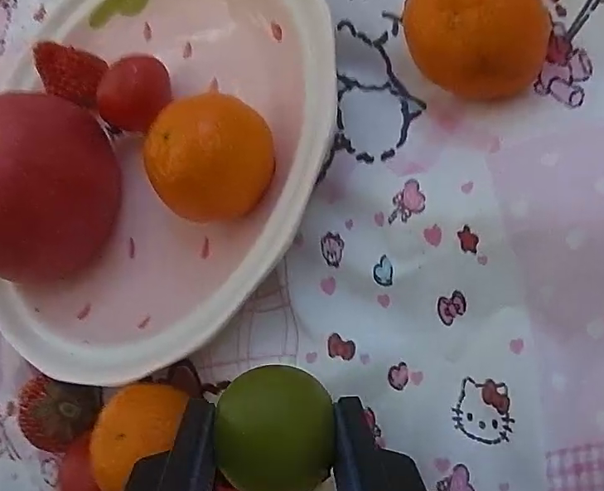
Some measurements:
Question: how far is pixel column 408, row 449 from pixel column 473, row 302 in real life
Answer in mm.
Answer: They're about 44 mm apart.

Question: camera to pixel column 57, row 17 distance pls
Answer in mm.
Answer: The camera is 227 mm from pixel column 57, row 17.

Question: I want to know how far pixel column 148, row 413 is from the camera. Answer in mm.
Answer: Its depth is about 147 mm.

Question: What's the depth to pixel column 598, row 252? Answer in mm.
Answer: Depth: 114 mm.

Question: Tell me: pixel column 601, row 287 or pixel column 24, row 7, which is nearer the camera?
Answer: Pixel column 601, row 287 is in front.

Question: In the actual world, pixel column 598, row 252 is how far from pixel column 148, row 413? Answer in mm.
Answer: Around 137 mm, point to point.

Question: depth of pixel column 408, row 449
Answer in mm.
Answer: 129 mm from the camera.

